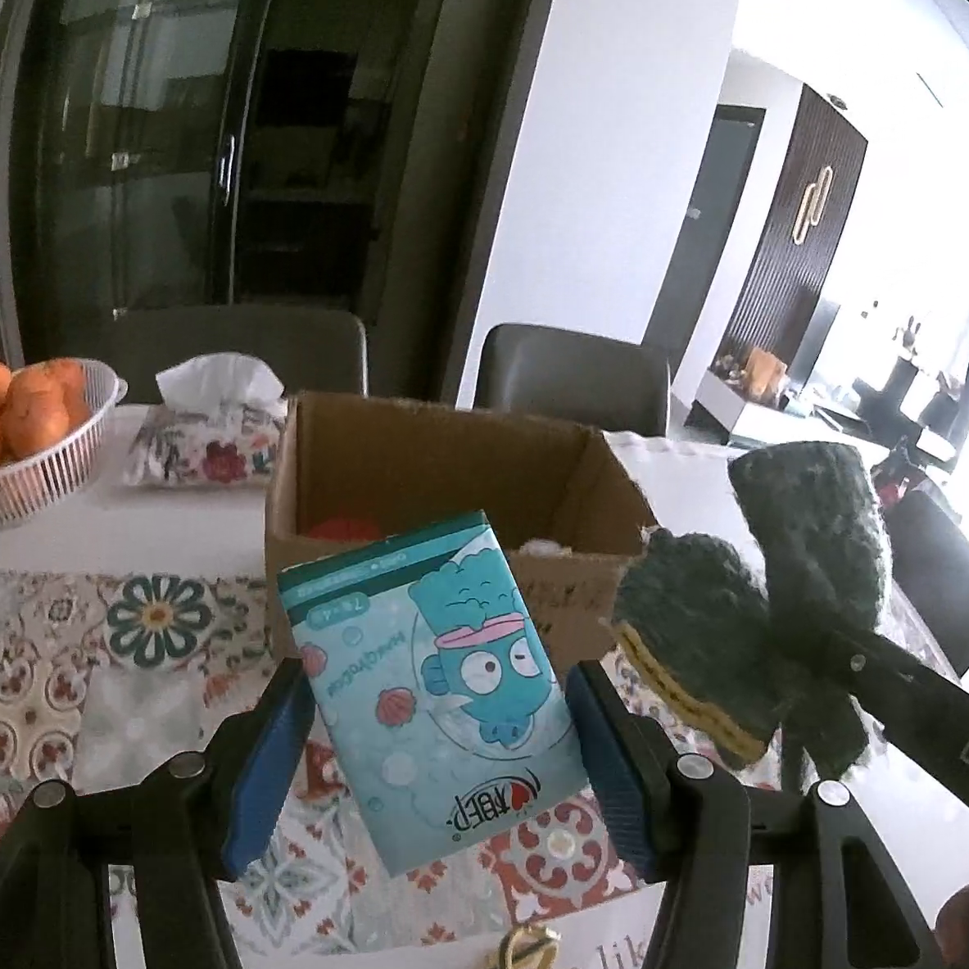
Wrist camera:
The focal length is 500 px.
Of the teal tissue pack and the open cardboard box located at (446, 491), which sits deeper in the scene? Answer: The open cardboard box
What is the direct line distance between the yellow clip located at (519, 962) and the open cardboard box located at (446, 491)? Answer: 343 millimeters
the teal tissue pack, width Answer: 49 millimeters
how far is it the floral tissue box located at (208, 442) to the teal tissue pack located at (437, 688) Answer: 430 millimeters
